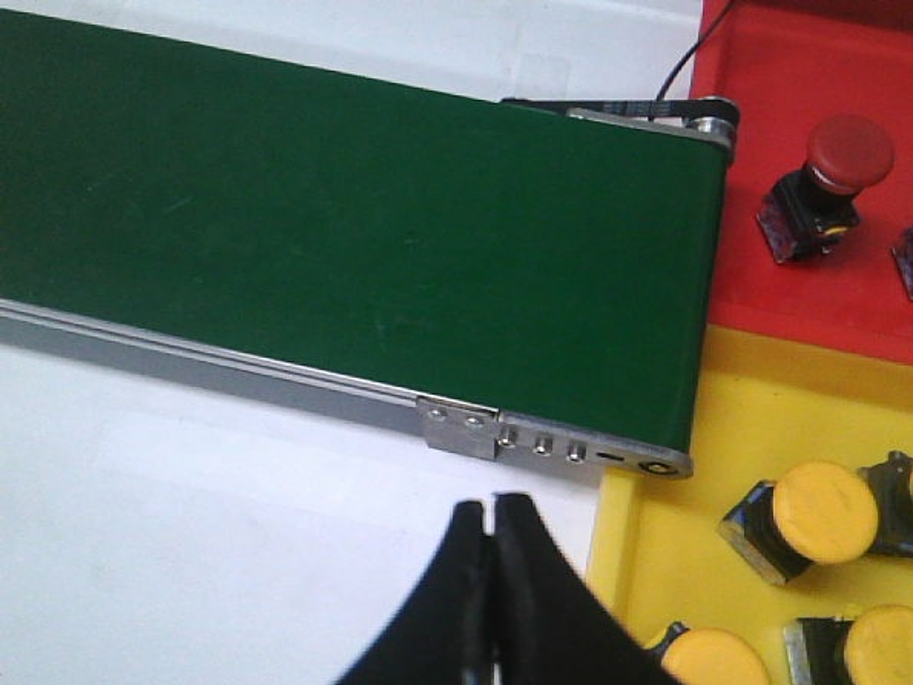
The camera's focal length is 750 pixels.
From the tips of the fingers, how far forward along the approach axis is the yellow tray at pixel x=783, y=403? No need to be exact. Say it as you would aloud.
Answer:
twenty-four centimetres
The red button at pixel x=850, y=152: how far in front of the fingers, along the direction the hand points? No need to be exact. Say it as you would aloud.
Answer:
twenty-five centimetres
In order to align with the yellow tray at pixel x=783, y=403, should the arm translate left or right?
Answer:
right
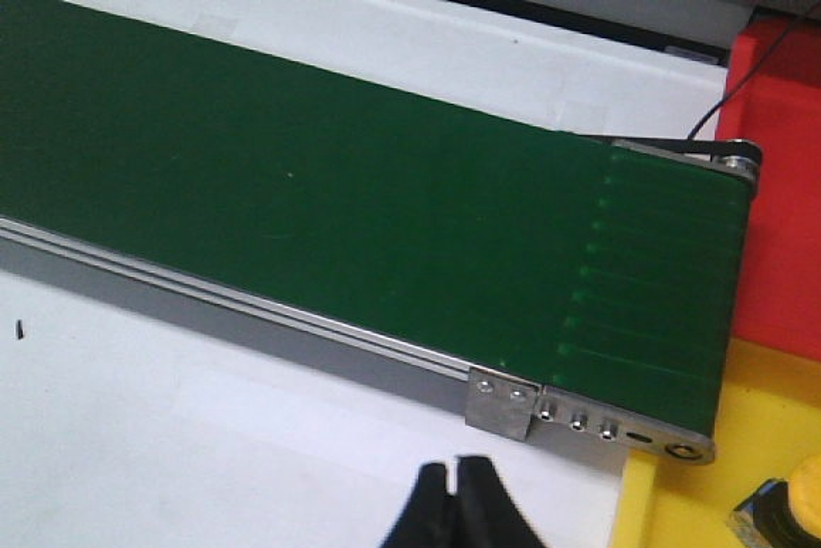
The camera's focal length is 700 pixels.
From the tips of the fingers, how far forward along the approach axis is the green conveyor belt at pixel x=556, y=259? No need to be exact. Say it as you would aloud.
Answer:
twenty-four centimetres
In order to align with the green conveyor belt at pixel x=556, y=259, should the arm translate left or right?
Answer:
right
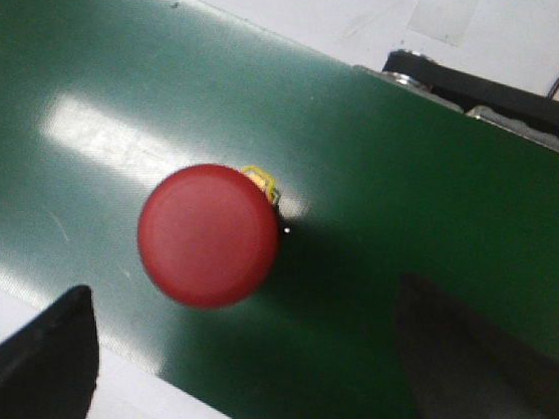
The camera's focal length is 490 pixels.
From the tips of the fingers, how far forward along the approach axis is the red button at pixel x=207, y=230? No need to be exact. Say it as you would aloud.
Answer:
one centimetre
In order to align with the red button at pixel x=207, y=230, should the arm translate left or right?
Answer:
left
